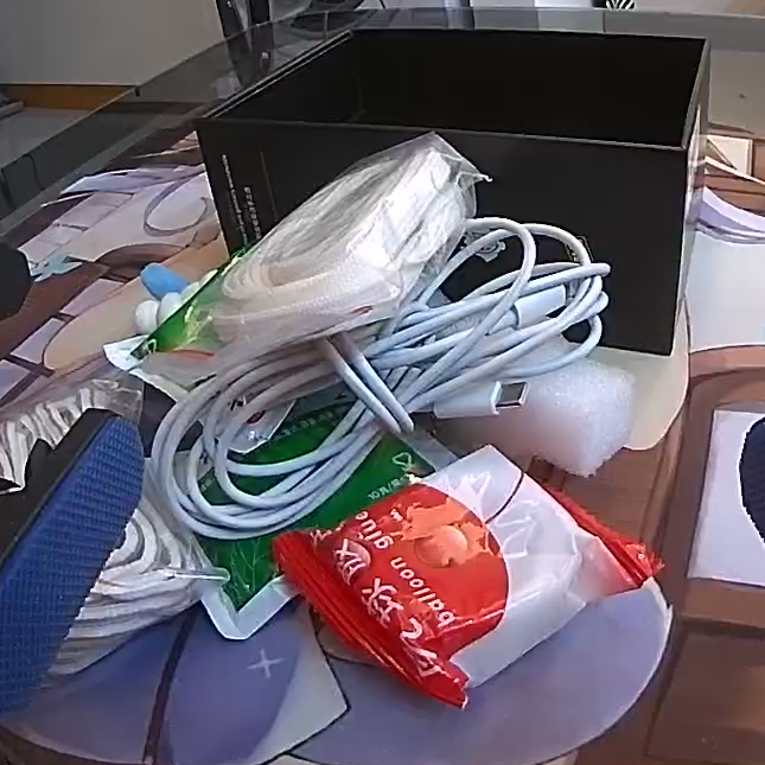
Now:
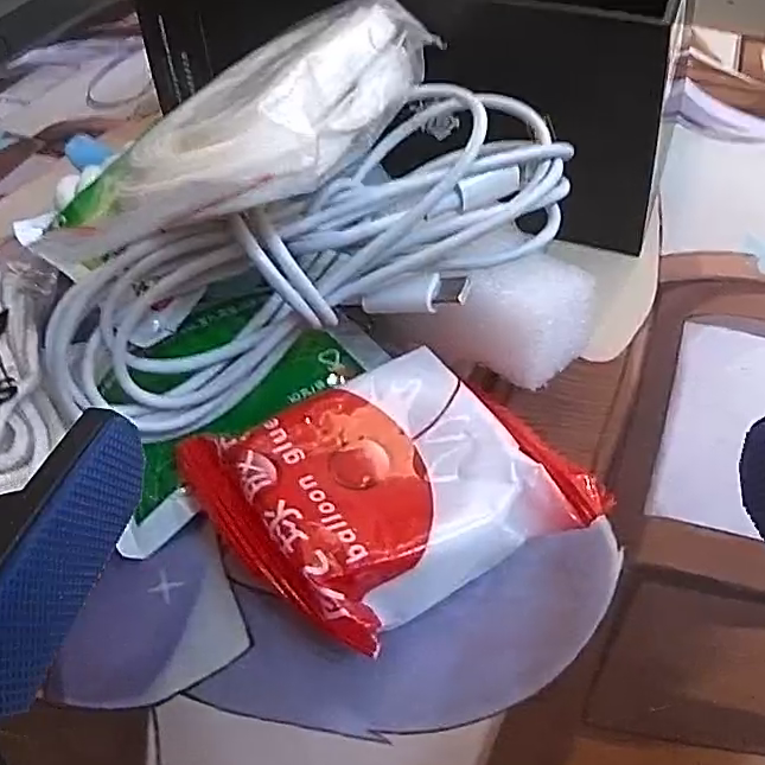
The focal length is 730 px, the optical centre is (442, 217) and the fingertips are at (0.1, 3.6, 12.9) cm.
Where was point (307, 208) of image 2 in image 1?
[382, 330]
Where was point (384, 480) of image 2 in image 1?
[463, 559]
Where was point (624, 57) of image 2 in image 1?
[647, 180]
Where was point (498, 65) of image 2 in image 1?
[536, 193]
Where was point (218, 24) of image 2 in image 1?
[279, 162]
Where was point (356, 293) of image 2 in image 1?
[429, 402]
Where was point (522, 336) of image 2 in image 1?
[573, 431]
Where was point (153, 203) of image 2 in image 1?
[257, 332]
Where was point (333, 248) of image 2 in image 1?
[407, 364]
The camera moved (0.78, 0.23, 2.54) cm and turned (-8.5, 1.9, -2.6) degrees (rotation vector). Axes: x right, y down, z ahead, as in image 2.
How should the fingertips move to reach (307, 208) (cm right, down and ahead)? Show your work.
Match in image 1: (382, 330)
Lens distortion: small
With the camera's turn undone = (382, 330) rotated by (8.5, -1.9, 2.6) degrees = (356, 218)
Parallax in x = 356 - 307 = 49 px
Pixels from centre = 356 - 442 = -86 px
Depth = (focal length * move right - pixels from centre * move ahead) / parallax = (730 * 0.78 - (-86) * 2.54) / 49 = (569.4 - (-218.44)) / 49 = 787.84 / 49 = 16.1 cm
Right of the camera = (x - centre x) * depth / focal length = (307 - 442) * 16.1 / 730 = -3.0 cm
Down from the camera = (y - centre y) * depth / focal length = (208 - 217) * 16.1 / 730 = -0.2 cm
Offset = (right, down, depth) - fingertips = (-3.0, -0.2, 16.1) - (0.1, 3.6, 12.9) = (-3.1, -3.8, 3.2) cm
Between the fingers? no
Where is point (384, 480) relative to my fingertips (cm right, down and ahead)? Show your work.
Match in image 1: (463, 559)
Lens distortion: too large to triangulate
Depth: about 13.1 cm
Right of the camera: about -1.1 cm
Down from the camera: about 5.0 cm
Offset = (right, down, depth) - fingertips = (-1.1, 5.0, 13.1) - (0.1, 3.6, 12.9) = (-1.2, 1.4, 0.2) cm
Between the fingers? maybe
